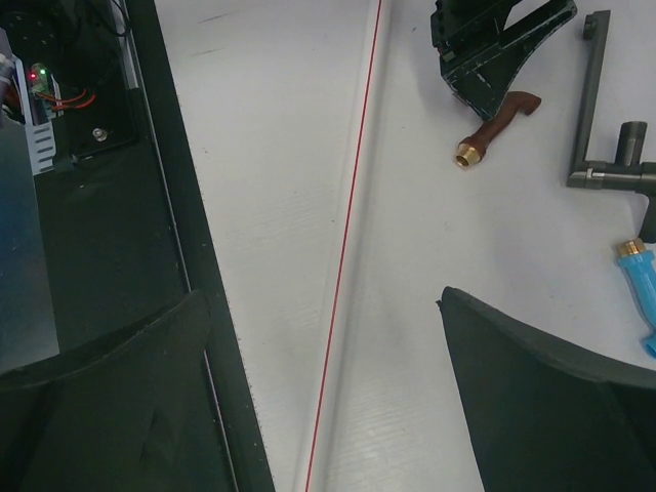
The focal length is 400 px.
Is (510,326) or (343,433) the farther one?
(343,433)

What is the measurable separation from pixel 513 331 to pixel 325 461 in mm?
304

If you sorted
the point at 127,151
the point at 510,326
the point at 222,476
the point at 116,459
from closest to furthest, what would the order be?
the point at 116,459, the point at 510,326, the point at 222,476, the point at 127,151

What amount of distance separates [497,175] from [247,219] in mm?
258

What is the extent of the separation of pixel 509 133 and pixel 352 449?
13.74 inches

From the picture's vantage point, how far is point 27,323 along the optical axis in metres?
0.39

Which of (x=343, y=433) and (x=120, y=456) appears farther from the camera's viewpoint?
(x=343, y=433)

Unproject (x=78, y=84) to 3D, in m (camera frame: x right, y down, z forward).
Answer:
(-0.263, -0.175, 0.415)

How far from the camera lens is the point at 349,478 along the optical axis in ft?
1.15

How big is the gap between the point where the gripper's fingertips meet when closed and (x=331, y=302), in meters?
0.23

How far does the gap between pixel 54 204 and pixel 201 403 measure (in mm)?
257

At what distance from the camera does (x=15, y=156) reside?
0.43 m

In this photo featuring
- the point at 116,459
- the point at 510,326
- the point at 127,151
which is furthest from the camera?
the point at 127,151

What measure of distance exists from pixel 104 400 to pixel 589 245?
43.3 centimetres

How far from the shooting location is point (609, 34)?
43.5 centimetres

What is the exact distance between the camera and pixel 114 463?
83 mm

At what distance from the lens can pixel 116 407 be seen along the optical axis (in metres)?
0.08

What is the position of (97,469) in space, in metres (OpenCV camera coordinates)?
(-0.046, 0.043, 0.078)

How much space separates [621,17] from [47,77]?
64.6 cm

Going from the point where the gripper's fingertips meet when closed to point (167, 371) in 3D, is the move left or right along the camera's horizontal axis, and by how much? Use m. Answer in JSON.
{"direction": "left", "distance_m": 0.043}

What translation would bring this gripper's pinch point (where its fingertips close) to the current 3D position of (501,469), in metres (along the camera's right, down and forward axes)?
(0.045, 0.037, -0.050)

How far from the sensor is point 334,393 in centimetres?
35.9

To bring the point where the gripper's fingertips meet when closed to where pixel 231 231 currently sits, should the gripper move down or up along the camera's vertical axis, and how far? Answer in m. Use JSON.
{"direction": "up", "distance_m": 0.039}

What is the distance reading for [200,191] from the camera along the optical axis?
1.358 ft

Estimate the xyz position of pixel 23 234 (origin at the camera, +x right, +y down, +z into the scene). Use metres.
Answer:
(-0.317, -0.018, 0.409)

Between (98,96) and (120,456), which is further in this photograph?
(98,96)

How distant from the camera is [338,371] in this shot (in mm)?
366
